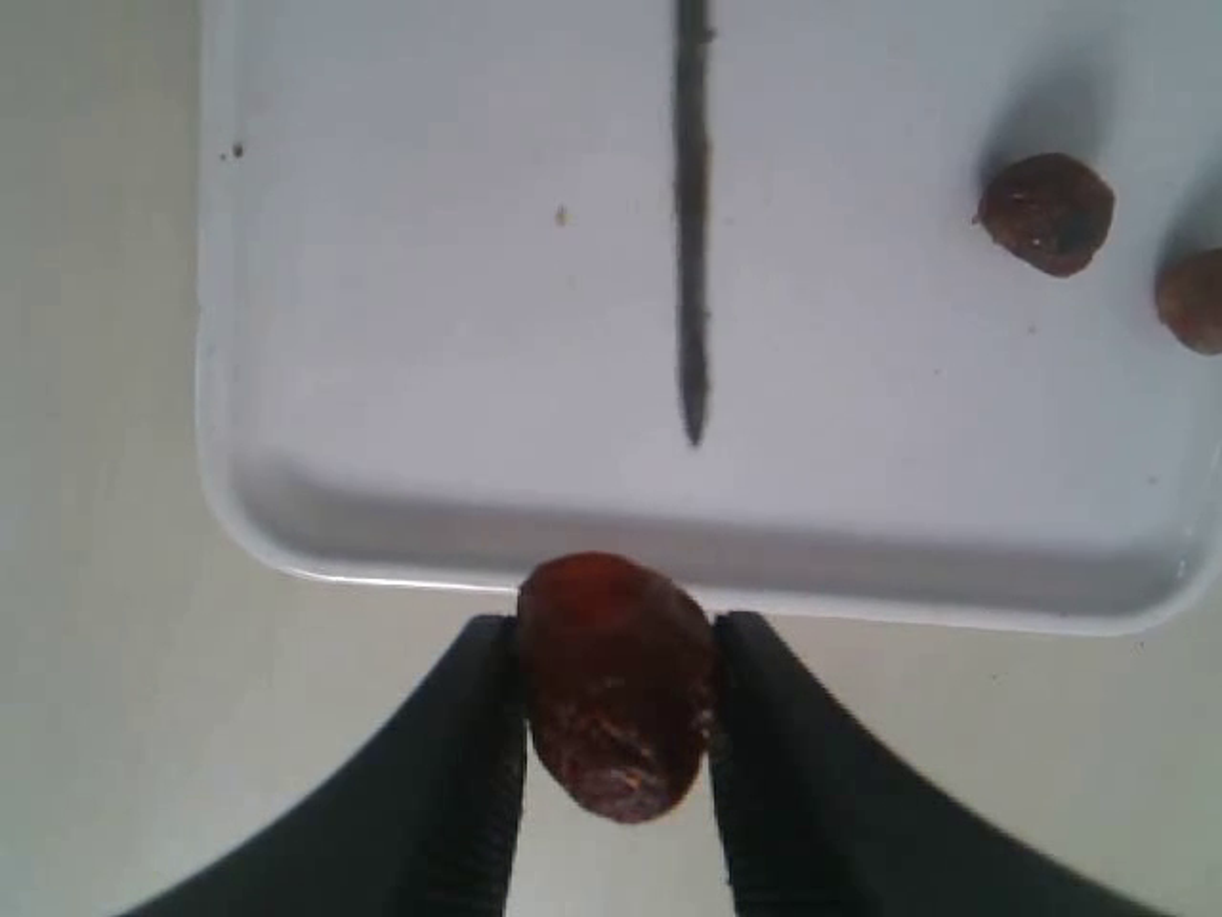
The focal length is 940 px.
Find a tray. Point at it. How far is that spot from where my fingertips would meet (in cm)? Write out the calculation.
Where the fingertips would meet: at (619, 686), depth ≈ 12.0 cm
Tray: at (957, 438), depth ≈ 24.2 cm
Ahead = object depth - fingertip depth = 24.2 - 12.0 = 12.2 cm
Right of the fingertips ≈ 8.8 cm
Down from the fingertips ≈ -2.9 cm
Total distance = sqrt(ahead^2 + right^2 + down^2) = sqrt(12.2^2 + 8.8^2 + (-2.9)^2) = 15.3 cm
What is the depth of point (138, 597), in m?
0.229
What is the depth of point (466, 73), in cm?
20.3
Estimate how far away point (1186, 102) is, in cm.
22.3
